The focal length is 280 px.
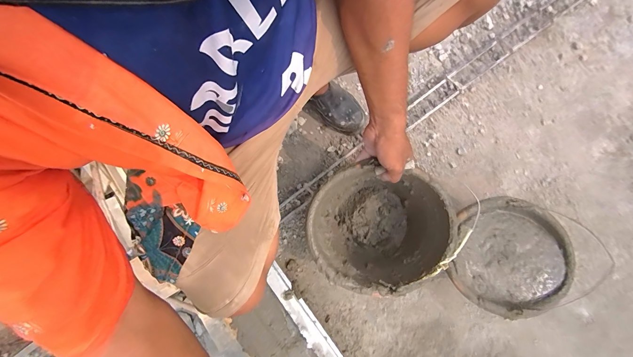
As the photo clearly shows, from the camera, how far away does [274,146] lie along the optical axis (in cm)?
45.7

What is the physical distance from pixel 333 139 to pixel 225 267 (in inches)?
18.60

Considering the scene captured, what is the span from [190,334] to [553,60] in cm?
116.1

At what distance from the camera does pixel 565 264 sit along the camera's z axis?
0.58 metres

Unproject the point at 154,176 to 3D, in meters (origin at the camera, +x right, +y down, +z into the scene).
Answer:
(-0.238, -0.002, 0.415)

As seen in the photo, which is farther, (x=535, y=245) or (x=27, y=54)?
(x=535, y=245)

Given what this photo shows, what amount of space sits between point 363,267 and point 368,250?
0.08 metres

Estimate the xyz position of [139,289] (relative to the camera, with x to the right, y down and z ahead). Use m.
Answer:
(-0.228, 0.143, 0.363)

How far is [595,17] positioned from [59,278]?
1410 mm

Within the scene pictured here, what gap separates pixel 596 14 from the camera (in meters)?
0.89

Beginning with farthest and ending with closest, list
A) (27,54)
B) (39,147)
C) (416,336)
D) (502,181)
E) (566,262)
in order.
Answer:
1. (502,181)
2. (416,336)
3. (566,262)
4. (39,147)
5. (27,54)

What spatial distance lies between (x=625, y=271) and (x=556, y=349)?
287 millimetres

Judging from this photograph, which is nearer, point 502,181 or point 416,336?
point 416,336

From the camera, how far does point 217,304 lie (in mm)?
434

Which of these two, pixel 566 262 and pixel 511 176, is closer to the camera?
pixel 566 262

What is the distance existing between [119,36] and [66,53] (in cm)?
3.1

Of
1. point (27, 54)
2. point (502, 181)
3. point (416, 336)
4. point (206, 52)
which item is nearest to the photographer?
point (27, 54)

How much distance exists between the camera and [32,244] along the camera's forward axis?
0.22m

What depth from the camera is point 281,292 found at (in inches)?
24.53

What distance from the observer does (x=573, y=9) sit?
883 mm

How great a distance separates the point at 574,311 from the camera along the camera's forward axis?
28.32 inches

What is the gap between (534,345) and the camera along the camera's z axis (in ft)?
2.31

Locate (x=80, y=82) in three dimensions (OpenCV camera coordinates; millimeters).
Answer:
(-148, -60, 177)
